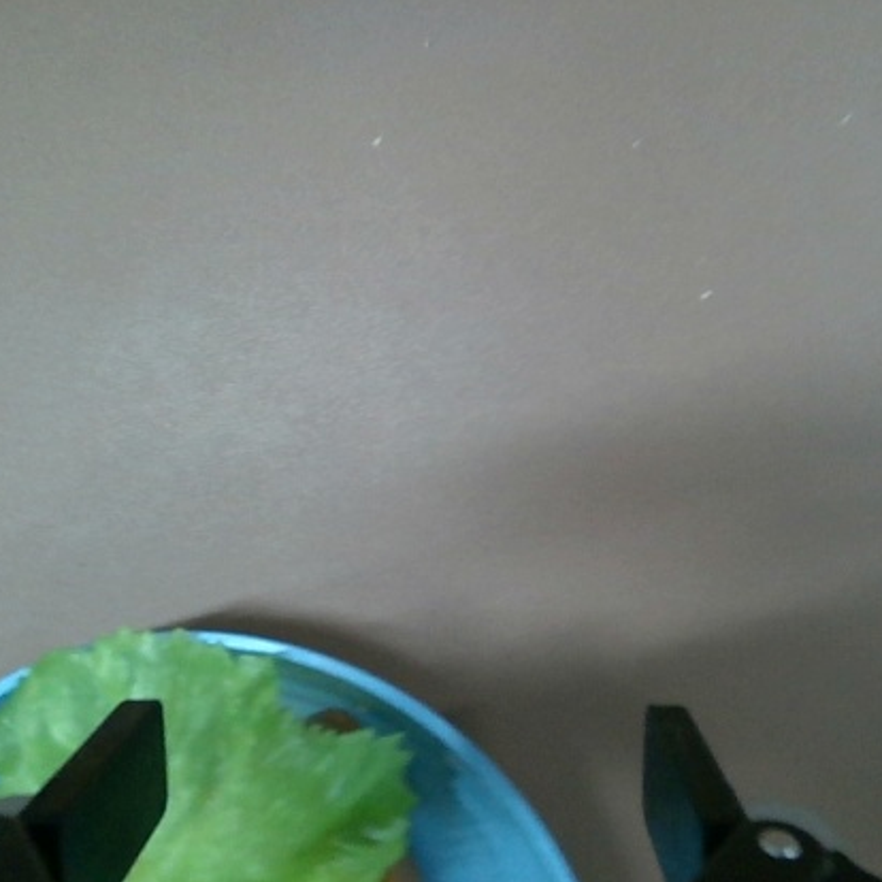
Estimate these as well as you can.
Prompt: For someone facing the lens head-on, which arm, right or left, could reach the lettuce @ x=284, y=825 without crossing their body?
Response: Right

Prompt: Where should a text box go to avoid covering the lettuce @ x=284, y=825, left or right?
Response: Right

